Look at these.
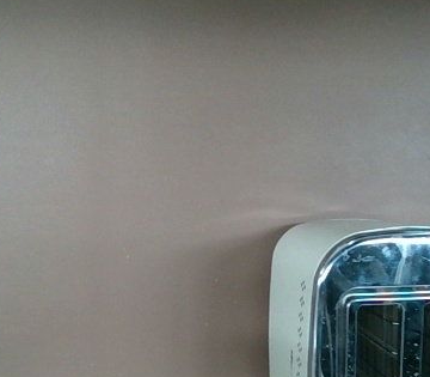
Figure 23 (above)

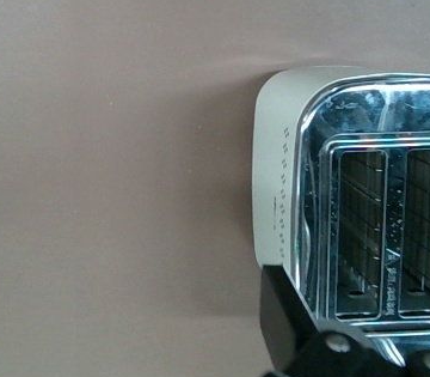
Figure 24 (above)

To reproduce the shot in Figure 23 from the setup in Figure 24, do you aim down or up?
up
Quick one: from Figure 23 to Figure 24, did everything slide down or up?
up
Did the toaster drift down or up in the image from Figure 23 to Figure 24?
up
